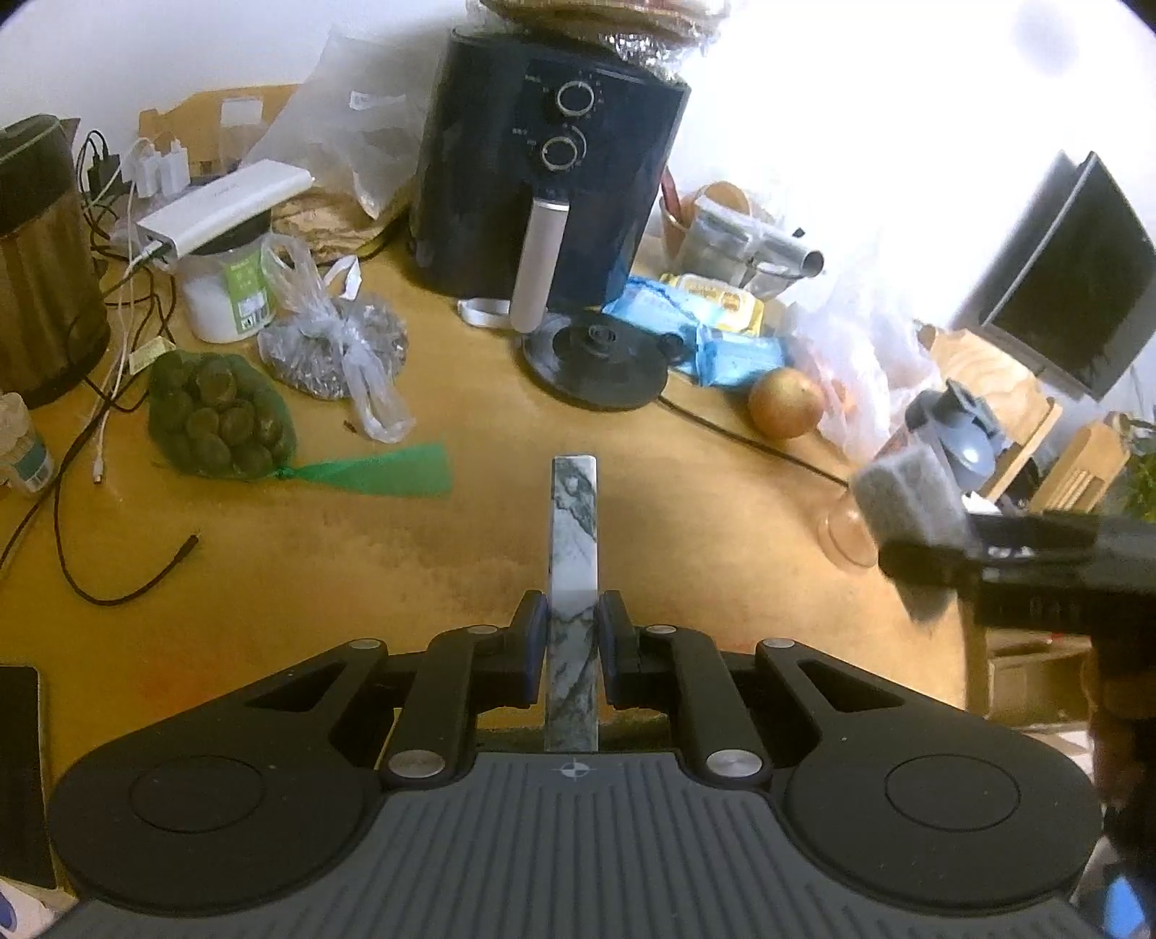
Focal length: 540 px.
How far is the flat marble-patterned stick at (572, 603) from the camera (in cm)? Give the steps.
True span ≈ 1.1 cm
Edges: (548, 602), (597, 604)
Apparent span = √((597 − 548)² + (604 − 602)²) = 49 px
Distance from the camera = focal length × true span / apparent span = 540 × 1.1 / 49 = 12.1 cm
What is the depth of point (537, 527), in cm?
35.4
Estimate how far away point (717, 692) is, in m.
0.076
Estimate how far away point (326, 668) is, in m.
0.081
